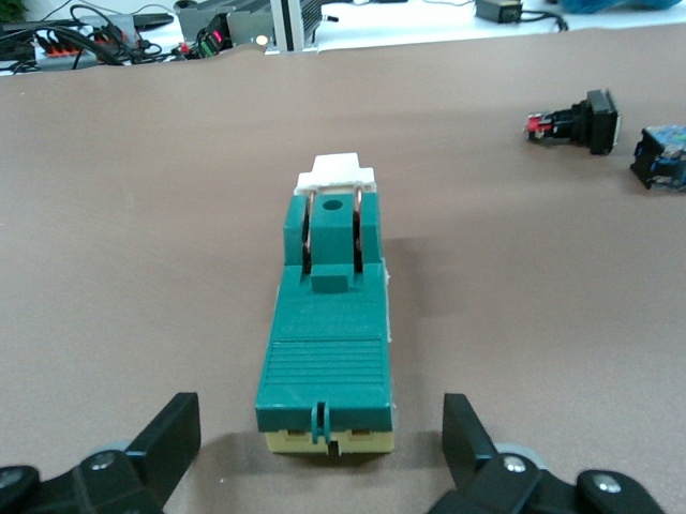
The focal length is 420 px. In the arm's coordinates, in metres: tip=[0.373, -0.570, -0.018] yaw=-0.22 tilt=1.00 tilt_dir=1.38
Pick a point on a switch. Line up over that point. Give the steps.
Switch: pixel (327, 321)
Spot straight below the gripper: (320, 418)
Error right in the picture ≈ 0.006 m
Error up in the picture ≈ 0.016 m
Picture right, in the arm's axes = (cos(yaw), sin(yaw)) = (cos(-0.22), sin(-0.22)) = (0.976, -0.218)
Picture up, in the arm's axes = (-sin(yaw), cos(yaw)) = (0.218, 0.976)
Move = error right * picture right + error up * picture up = 0.006 * (0.976, -0.218) + 0.016 * (0.218, 0.976) = (0.009, 0.014) m
Target = tip + move = (0.373, -0.570) + (0.009, 0.014) = (0.382, -0.556) m
Distance to move = sqrt(0.009^2 + 0.014^2) = 0.017 m
Lined up already (within 0.02 m)? 0.017 < 0.02, so yes
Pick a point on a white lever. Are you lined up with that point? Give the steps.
White lever: pixel (336, 171)
Spot straight below the gripper: (320, 418)
Error right in the picture ≈ 0.010 m
Error up in the picture ≈ 0.100 m
Picture right, in the arm's axes = (cos(yaw), sin(yaw)) = (cos(-0.22), sin(-0.22)) = (0.976, -0.218)
Picture up, in the arm's axes = (-sin(yaw), cos(yaw)) = (0.218, 0.976)
Move = error right * picture right + error up * picture up = 0.010 * (0.976, -0.218) + 0.100 * (0.218, 0.976) = (0.032, 0.095) m
Target = tip + move = (0.373, -0.570) + (0.032, 0.095) = (0.405, -0.475) m
Distance to move = sqrt(0.032^2 + 0.095^2) = 0.100 m
Lined up (within 0.02 m)? 0.100 >= 0.02, so no
